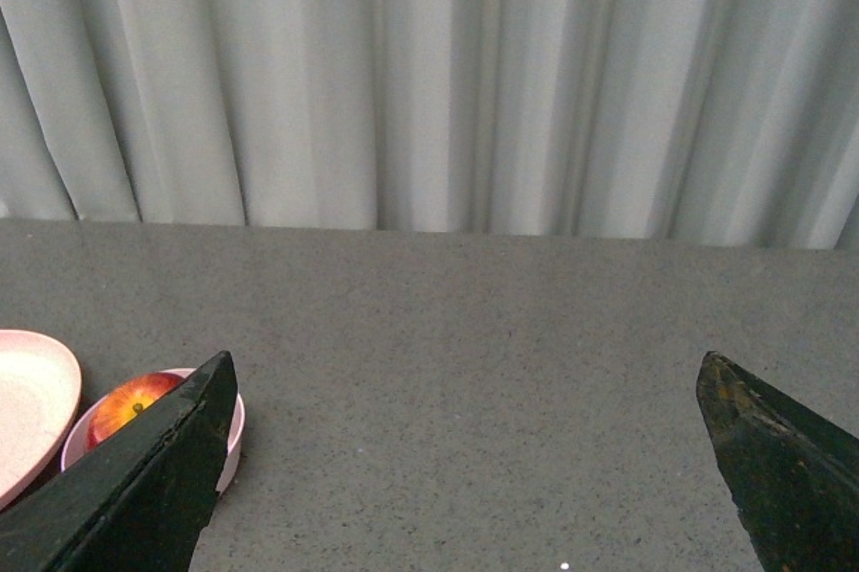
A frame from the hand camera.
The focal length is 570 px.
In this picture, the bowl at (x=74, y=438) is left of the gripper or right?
Left.
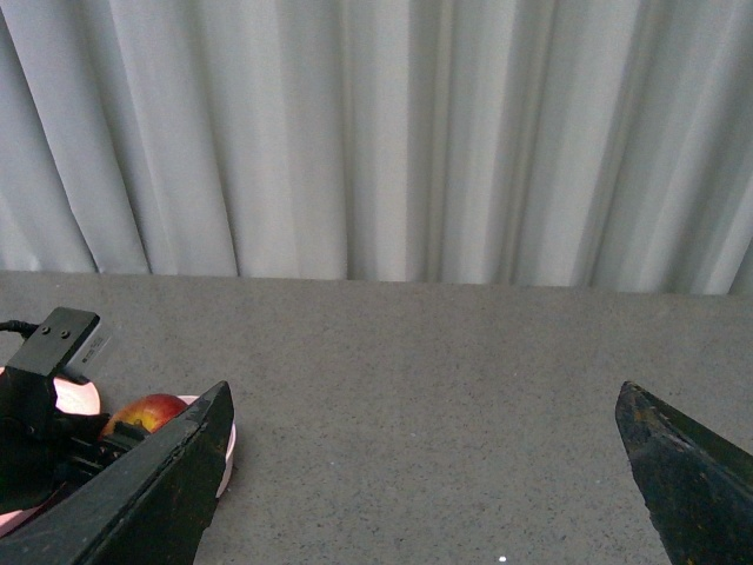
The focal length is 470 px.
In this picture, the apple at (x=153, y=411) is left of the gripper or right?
Left.
